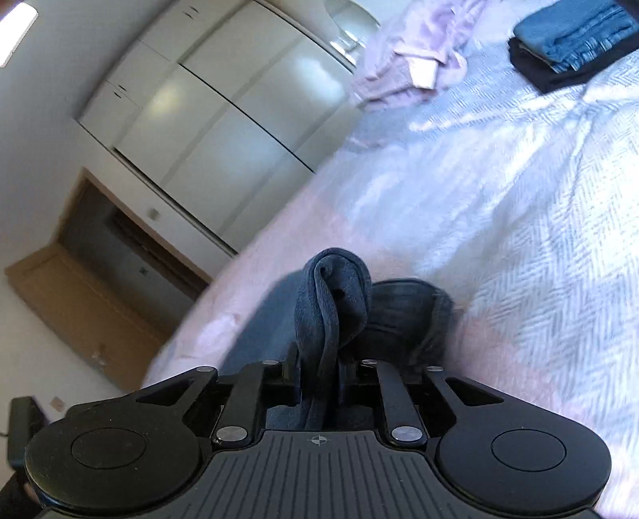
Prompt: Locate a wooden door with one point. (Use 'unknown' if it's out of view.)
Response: (80, 303)

